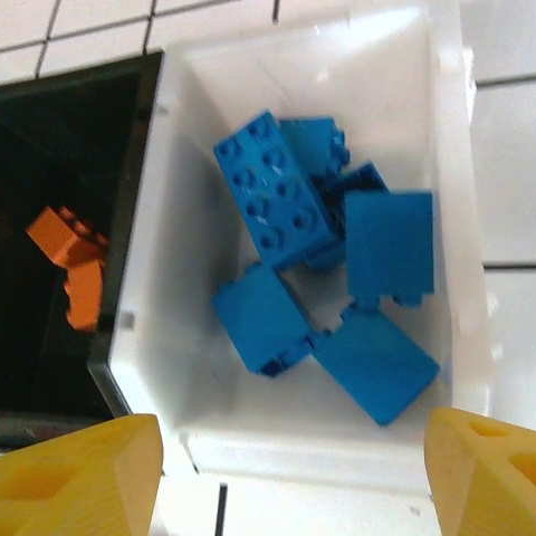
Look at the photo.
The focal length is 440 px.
Treating the picture as a map oriented with north at the top, which is further south: the blue brick at pixel column 369, row 356 or the long blue lego at pixel column 389, row 226?
Answer:
The blue brick.
Scanning sideways across the image, starting from which edge, right or left, would the black container at pixel column 54, row 142 turn up later?
Answer:
Right.
